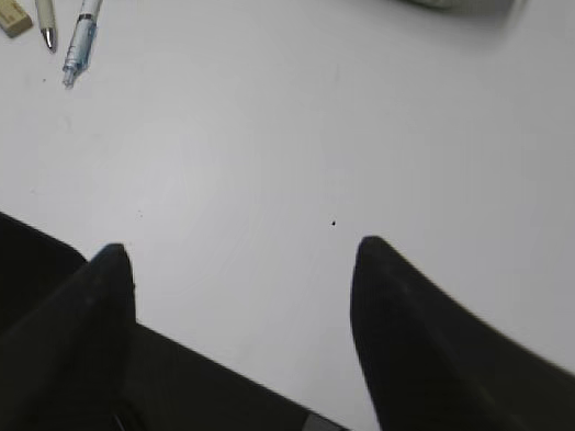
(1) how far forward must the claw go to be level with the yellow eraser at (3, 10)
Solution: 332 millimeters
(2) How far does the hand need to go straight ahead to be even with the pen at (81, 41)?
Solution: 321 millimeters
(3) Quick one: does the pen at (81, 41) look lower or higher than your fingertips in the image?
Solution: higher
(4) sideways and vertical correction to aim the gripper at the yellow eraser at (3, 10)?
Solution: left by 179 millimeters, then up by 10 millimeters
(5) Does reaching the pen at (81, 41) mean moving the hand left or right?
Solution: left
